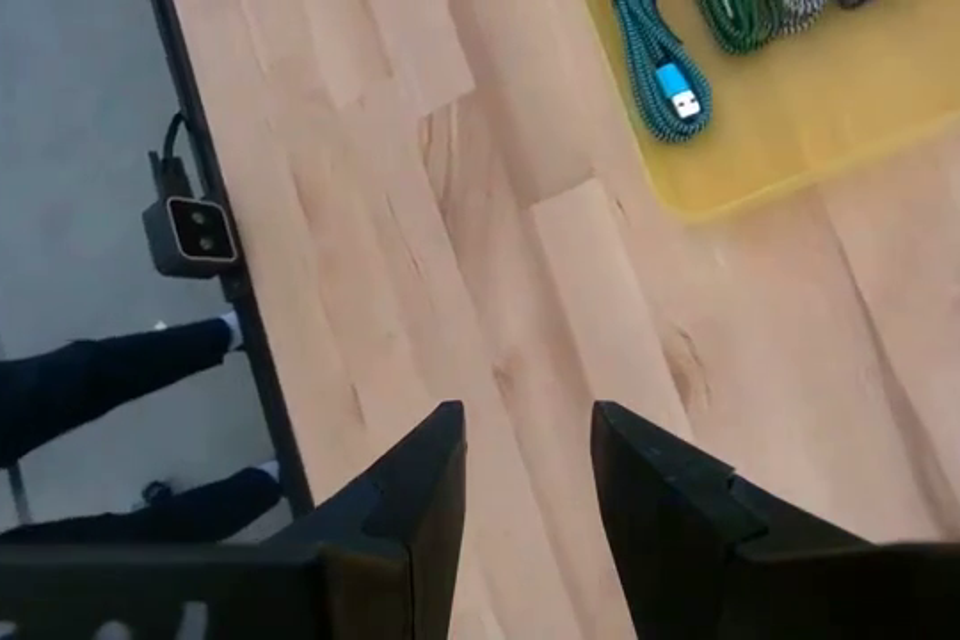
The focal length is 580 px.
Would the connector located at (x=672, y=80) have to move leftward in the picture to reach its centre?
Yes.
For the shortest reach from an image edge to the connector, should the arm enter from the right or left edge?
Right.
